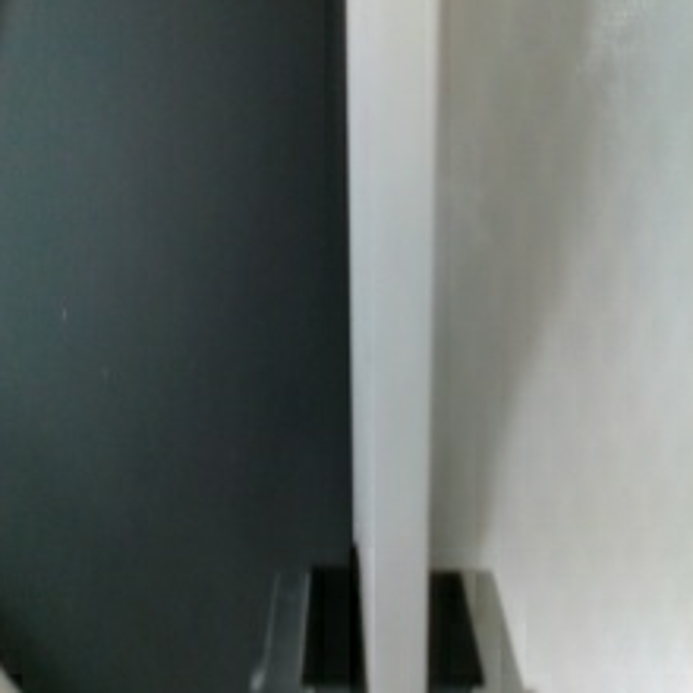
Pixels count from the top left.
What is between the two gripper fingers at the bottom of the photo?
The lower end of the upright strip is between the two gripper fingers.
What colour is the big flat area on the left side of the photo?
Dark grey, nearly black
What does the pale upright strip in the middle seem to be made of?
It is hard to tell from this blurry view, but its smooth, plain surface could be painted wood, plastic or metal.
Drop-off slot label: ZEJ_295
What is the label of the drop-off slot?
The drop-off slot label is ZEJ_295.
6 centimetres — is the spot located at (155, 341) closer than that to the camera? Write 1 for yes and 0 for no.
0
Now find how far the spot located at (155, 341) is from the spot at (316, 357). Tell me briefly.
Roughly 4.4 centimetres in a straight line.
